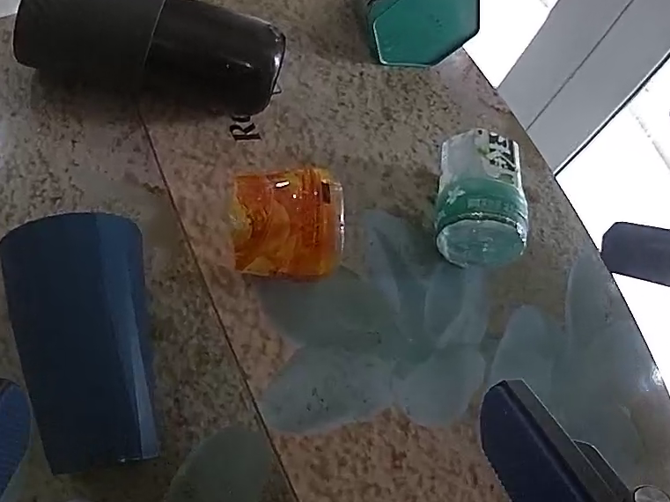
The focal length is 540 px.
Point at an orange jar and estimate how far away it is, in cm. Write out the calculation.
Location: (286, 218)
Edges: (231, 222), (343, 222)
Apparent size = 343 - 231 = 112 px
True size ≈ 5.9 cm
Depth = focal length × true size / apparent size = 540 × 5.9 / 112 = 28.4 cm
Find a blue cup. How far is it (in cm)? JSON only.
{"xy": [71, 269], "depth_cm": 23.4}
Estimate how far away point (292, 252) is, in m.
0.288
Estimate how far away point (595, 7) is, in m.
0.614
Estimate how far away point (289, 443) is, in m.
0.286
